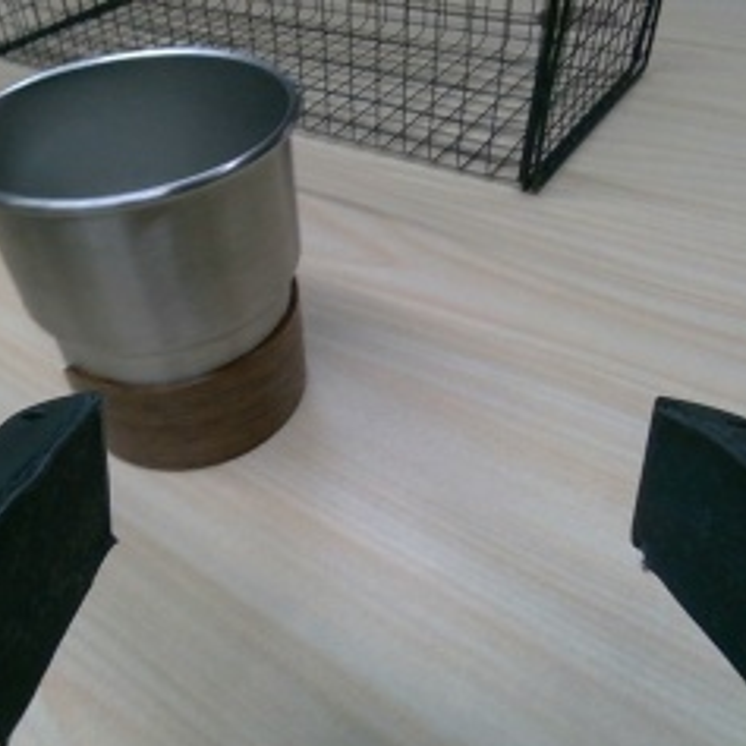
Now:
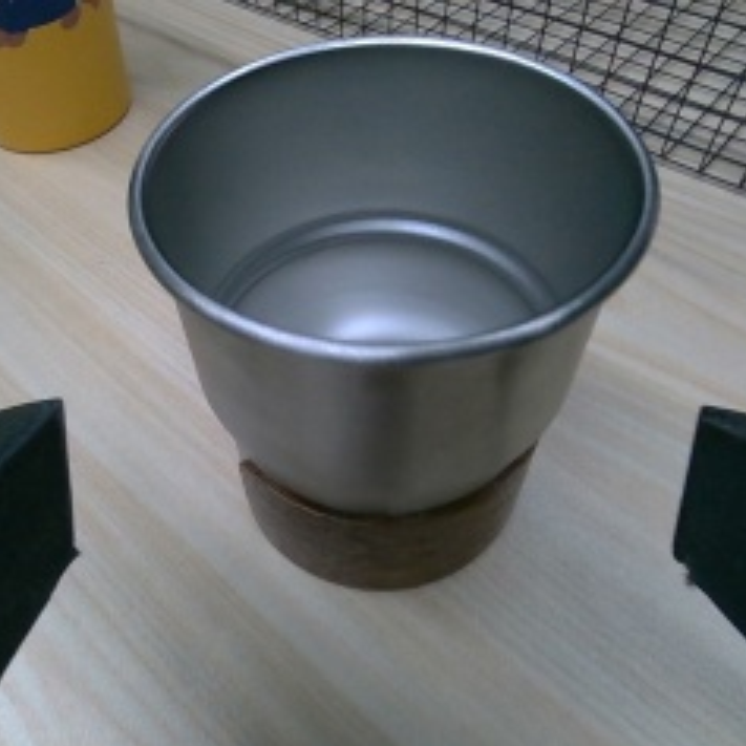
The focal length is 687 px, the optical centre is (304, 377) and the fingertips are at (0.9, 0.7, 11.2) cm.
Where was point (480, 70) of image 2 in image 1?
[203, 68]
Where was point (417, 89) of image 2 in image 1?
[171, 90]
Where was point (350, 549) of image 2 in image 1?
[150, 421]
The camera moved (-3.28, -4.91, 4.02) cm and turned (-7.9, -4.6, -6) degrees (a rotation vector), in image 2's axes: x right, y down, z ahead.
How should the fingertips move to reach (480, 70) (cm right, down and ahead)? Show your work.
Match in image 1: (203, 68)
Lens distortion: small
Corrected for the turn = (203, 68) rotated by (7.9, 4.6, 6) degrees = (293, -58)
Shift in x = 293 - 480 = -187 px
Pixels from centre = 293 - 304 = -11 px
Depth = (focal length · move right - pixels from centre · move ahead) / shift = (687 · (-3.28) - (-11) · 4.02) / (-187) = (-2253.36 - (-44.22)) / (-187) = -2209.14 / (-187) = 11.8 cm
Right of the camera = (x - centre x) · depth / focal length = (480 - 304) · 11.8 / 687 = 3.0 cm
Down from the camera = (y - centre y) · depth / focal length = (70 - 377) · 11.8 / 687 = -5.3 cm
From the fingertips = (right, down, depth) - fingertips = (3.0, -5.3, 11.8) - (0.9, 0.7, 11.2) = (2.1, -6.0, 0.6) cm
Between the fingers? no
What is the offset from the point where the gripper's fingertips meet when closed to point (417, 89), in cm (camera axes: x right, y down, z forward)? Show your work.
Match in image 1: (171, 90)
Lens distortion: small
Corrected for the turn = (171, 90) rotated by (7.9, 4.6, 6) degrees = (258, -35)
Shift in x = 258 - 417 = -159 px
Pixels from centre = 258 - 304 = -46 px
Depth = (focal length · move right - pixels from centre · move ahead) / shift = (687 · (-3.28) - (-46) · 4.02) / (-159) = (-2253.36 - (-184.92)) / (-159) = -2068.44 / (-159) = 13.0 cm
Right of the camera = (x - centre x) · depth / focal length = (417 - 304) · 13.0 / 687 = 2.1 cm
Down from the camera = (y - centre y) · depth / focal length = (89 - 377) · 13.0 / 687 = -5.4 cm
From the fingertips = (right, down, depth) - fingertips = (2.1, -5.4, 13.0) - (0.9, 0.7, 11.2) = (1.2, -6.1, 1.8) cm
Between the fingers? no
